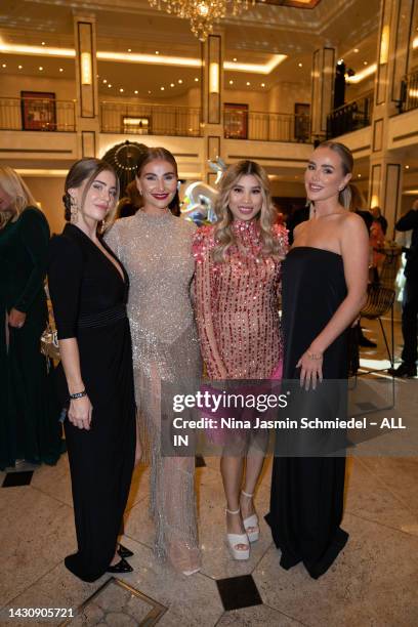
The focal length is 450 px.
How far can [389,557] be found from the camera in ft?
6.41

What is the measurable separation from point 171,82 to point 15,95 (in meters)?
5.59

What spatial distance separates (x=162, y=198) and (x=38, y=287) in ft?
3.66

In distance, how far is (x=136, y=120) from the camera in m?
17.8

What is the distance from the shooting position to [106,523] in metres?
1.70

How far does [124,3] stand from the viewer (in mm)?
10703

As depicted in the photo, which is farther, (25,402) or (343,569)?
(25,402)

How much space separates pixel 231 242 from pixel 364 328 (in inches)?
207

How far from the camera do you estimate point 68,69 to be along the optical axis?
15.4m

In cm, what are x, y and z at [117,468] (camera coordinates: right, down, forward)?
(-35, 59, 172)

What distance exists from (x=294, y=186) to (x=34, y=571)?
17913mm

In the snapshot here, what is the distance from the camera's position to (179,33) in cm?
1216

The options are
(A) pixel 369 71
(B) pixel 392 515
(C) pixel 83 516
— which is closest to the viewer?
(C) pixel 83 516

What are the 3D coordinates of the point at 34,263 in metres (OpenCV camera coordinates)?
(-0.96, -0.27, 2.49)

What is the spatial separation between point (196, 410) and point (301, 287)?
2.18ft

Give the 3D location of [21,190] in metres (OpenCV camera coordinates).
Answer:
(-1.02, -0.67, 2.46)

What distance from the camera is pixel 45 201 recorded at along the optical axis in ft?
54.8

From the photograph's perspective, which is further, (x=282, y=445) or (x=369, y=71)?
(x=369, y=71)

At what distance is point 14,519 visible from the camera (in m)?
2.19

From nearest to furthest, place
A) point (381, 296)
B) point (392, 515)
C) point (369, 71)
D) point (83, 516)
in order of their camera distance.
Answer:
point (83, 516) → point (392, 515) → point (381, 296) → point (369, 71)

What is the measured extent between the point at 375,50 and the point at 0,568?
50.9 feet

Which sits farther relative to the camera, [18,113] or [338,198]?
[18,113]

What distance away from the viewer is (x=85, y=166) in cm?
151
